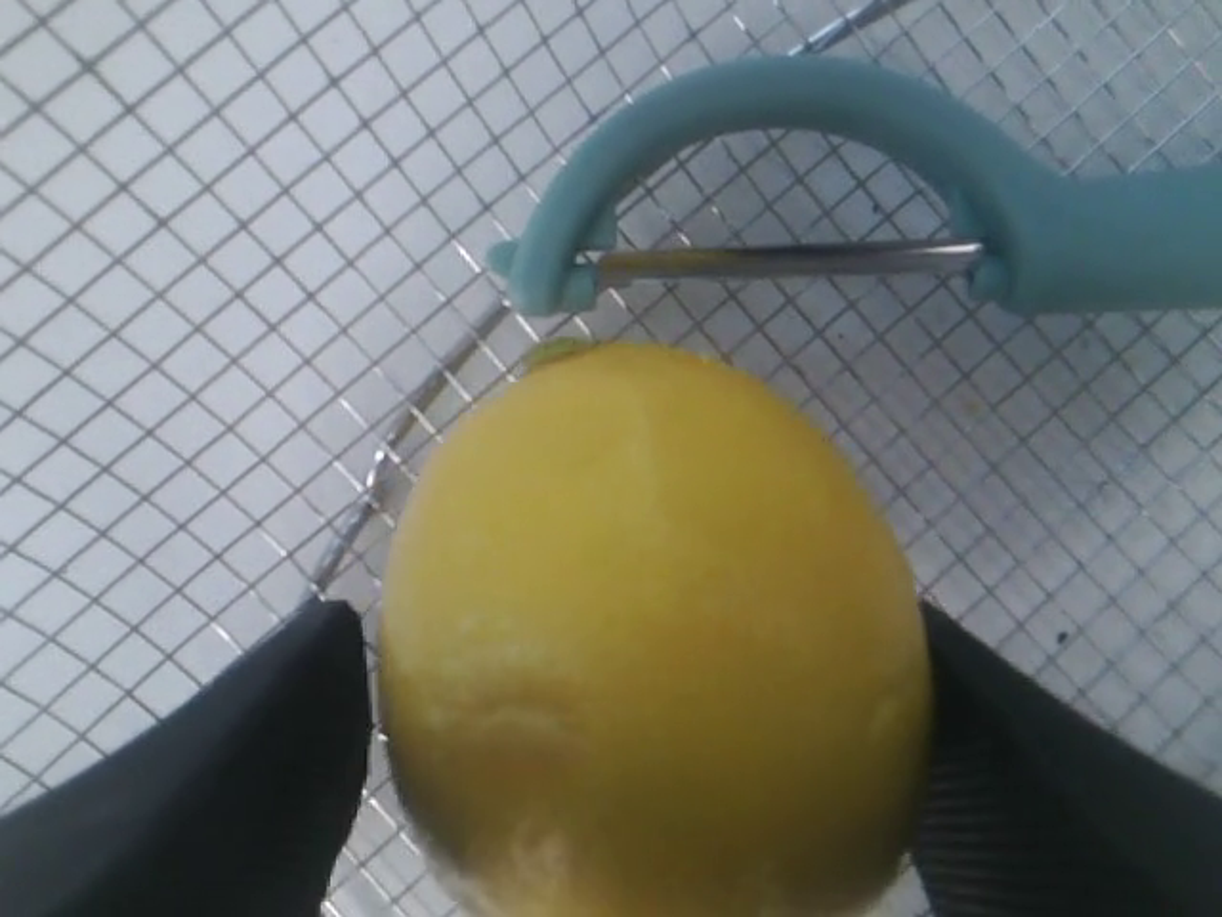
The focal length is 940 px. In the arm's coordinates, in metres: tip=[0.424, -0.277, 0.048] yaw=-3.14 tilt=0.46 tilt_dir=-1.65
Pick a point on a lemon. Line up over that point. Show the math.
Lemon: pixel (650, 633)
Going straight down, the gripper lands at: (620, 667)
Error right in the picture ≈ 0.001 m
Error up in the picture ≈ 0.008 m
Picture right, in the arm's axes = (cos(yaw), sin(yaw)) = (cos(-3.14), sin(-3.14)) = (-1.000, -0.002)
Picture up, in the arm's axes = (-sin(yaw), cos(yaw)) = (0.002, -1.000)
Move = error right × picture right + error up × picture up = 0.001 × (-1.000, -0.002) + 0.008 × (0.002, -1.000) = (-0.001, -0.008) m
New position = tip + move = (0.424, -0.277) + (-0.001, -0.008) = (0.423, -0.285) m
Distance to move = √((-0.001)² + (-0.008)²) = 0.008 m
Lined up already (within 0.02 m)? 0.008 < 0.02, so yes
